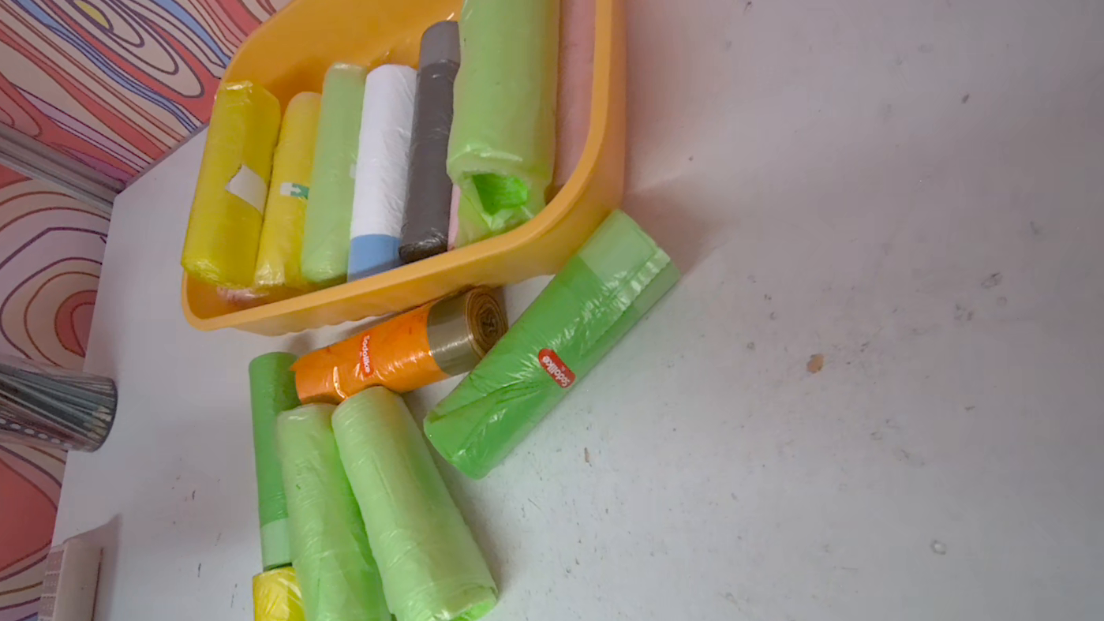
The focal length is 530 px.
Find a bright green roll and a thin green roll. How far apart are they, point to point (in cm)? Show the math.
Bright green roll: at (617, 274), depth ≈ 25.2 cm
Thin green roll: at (501, 153), depth ≈ 24.0 cm
Difference across the image ≈ 7.4 cm
Depth difference = 25.2 - 24.0 = 1.2 cm
Total distance = √(difference across the image² + depth difference²) = √(7.4² + 1.2²) = 7.5 cm
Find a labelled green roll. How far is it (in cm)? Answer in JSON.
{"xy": [349, 616], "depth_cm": 30.1}
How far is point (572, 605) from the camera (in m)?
0.273
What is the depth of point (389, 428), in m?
0.317
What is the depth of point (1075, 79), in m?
0.206
